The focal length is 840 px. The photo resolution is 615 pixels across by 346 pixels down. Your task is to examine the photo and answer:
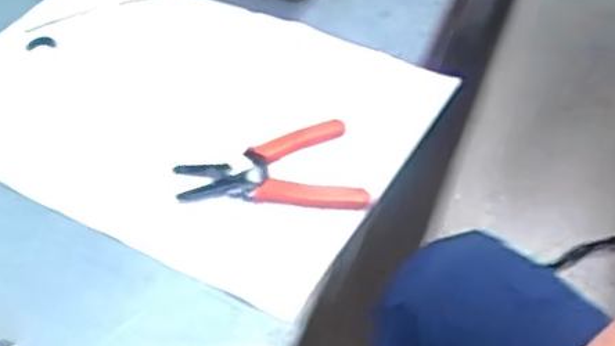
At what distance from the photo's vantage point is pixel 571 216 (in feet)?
4.659

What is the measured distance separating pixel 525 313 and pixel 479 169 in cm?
83.3

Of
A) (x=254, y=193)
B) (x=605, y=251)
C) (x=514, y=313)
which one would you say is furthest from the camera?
(x=605, y=251)

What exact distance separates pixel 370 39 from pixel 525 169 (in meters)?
0.640

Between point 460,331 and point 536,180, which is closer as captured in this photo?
point 460,331

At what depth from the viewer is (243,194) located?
2.203 feet

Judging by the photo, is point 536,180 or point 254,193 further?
point 536,180

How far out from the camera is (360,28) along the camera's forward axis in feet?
2.787

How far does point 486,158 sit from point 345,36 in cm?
59.9

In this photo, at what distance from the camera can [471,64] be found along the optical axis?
60.97 inches

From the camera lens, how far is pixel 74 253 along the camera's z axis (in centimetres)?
62.6

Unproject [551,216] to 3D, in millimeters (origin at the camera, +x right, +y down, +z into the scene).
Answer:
(400, 72, 1399)

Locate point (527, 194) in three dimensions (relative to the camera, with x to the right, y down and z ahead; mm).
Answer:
(357, 35, 1390)

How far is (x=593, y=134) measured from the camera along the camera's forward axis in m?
1.450

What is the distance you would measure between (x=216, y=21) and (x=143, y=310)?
15.41 inches

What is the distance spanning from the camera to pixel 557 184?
1410mm

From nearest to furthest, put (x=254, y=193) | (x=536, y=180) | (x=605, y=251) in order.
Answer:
(x=254, y=193), (x=605, y=251), (x=536, y=180)

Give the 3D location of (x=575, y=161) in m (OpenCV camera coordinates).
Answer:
(0.443, -0.020, 1.416)

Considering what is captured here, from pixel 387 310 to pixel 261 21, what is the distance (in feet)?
1.259

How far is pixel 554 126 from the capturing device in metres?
1.433

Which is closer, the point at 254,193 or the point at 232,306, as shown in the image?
the point at 232,306

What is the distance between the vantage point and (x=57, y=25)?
0.852 meters

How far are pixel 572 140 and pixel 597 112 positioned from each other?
9.3 cm
